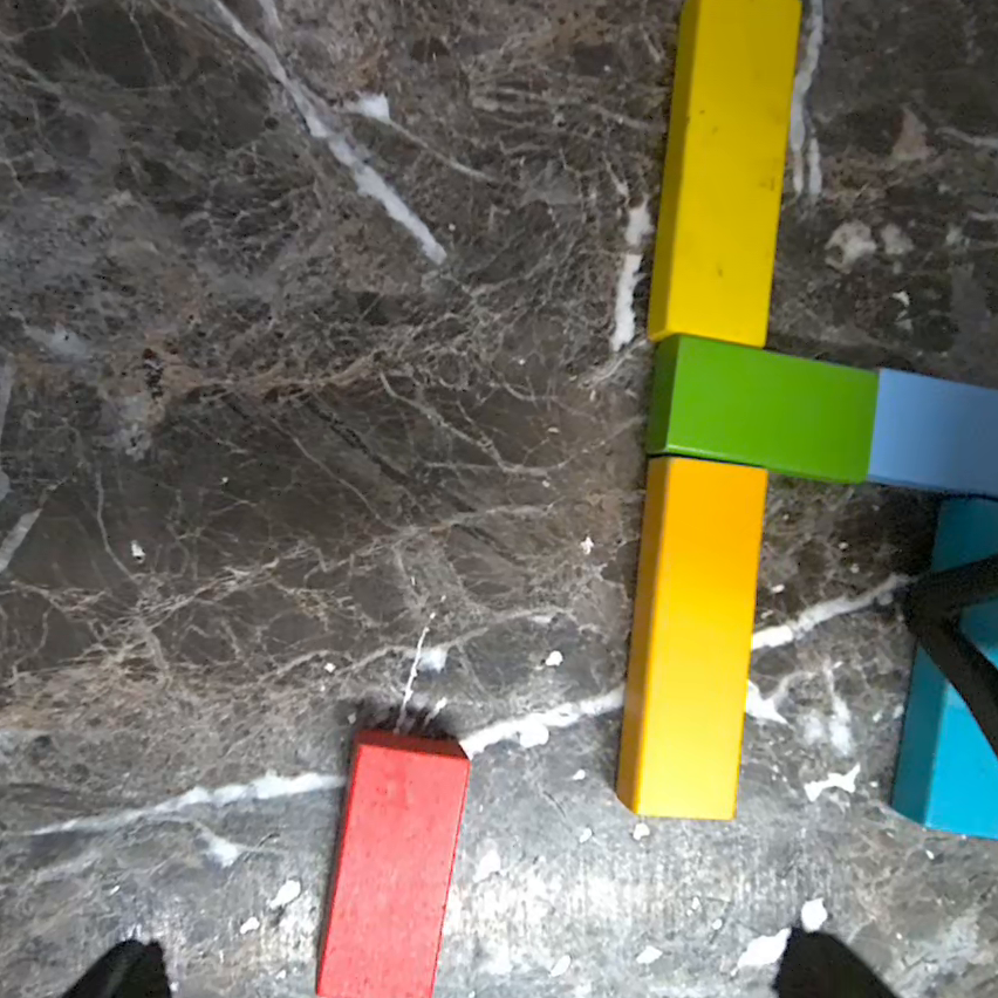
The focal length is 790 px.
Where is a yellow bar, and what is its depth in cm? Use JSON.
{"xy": [728, 155], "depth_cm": 21.3}
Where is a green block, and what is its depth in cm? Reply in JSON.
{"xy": [754, 407], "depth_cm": 21.4}
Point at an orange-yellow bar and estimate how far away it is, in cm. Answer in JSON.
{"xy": [689, 636], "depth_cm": 21.3}
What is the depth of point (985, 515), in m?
0.226
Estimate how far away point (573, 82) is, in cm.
22.1
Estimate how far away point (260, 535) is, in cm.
20.8
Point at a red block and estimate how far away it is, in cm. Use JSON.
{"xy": [394, 872], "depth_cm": 20.0}
